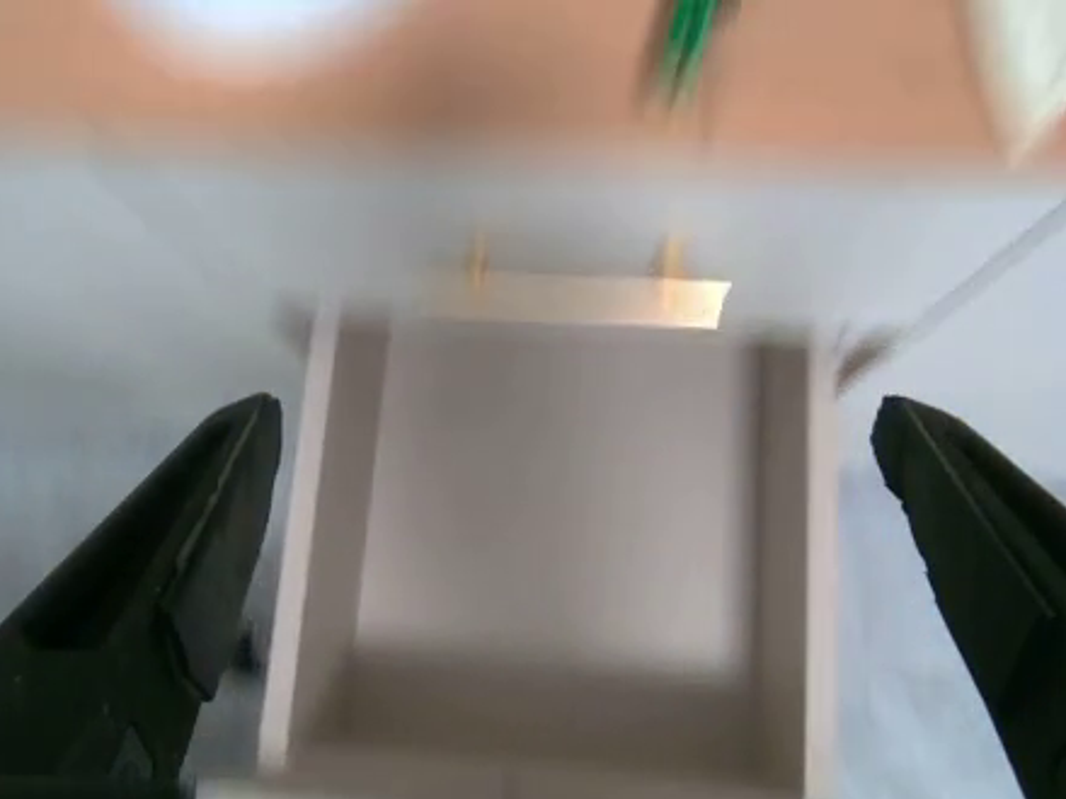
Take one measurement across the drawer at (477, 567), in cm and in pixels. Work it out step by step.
Physical size ~ 35.7 cm
Edges: (285, 556), (834, 588)
Apparent size = sqrt((834 - 285)**2 + (588 - 556)**2) = 550 px
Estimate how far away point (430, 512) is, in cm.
66.6
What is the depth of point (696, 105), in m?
0.27
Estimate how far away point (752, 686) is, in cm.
62.0
